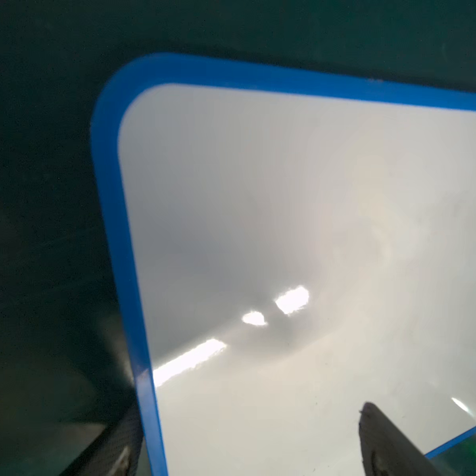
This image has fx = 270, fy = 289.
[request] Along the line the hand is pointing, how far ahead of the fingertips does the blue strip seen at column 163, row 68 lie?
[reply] Around 1.5 centimeters to go.
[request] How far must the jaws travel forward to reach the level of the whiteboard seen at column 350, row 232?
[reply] Approx. 2.9 centimeters.
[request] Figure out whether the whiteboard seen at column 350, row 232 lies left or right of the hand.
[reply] Right, judging by the image.
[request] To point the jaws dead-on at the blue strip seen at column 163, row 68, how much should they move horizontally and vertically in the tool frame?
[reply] The gripper should go 2.2 centimeters left and 9.6 centimeters up.
